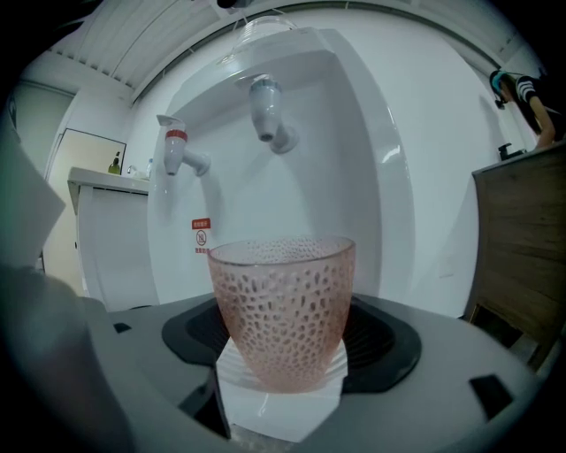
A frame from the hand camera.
What is the distance between the camera and the red tap at <179, 152>? Roughly is fine.
Answer: 11 centimetres.
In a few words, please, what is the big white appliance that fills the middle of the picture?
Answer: A water dispenser
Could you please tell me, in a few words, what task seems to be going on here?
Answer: Getting water in a cup
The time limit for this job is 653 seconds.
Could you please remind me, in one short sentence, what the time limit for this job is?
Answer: The time limit is 653 seconds.
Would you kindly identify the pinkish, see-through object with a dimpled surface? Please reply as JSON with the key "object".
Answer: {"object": "cup"}
How far away from the viewer does the surface at <271, 165> sit? Roughly is fine.
Answer: 12 centimetres.
So how far away from us is the grey tap at <268, 117> in this picture? Roughly is fine.
Answer: 8 centimetres.
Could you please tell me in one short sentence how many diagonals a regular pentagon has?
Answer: A regular pentagon has five diagonals.
Work out how far the surface at <252, 134> is from the camera's viewpoint. Roughly is fine.
Answer: 13 centimetres.
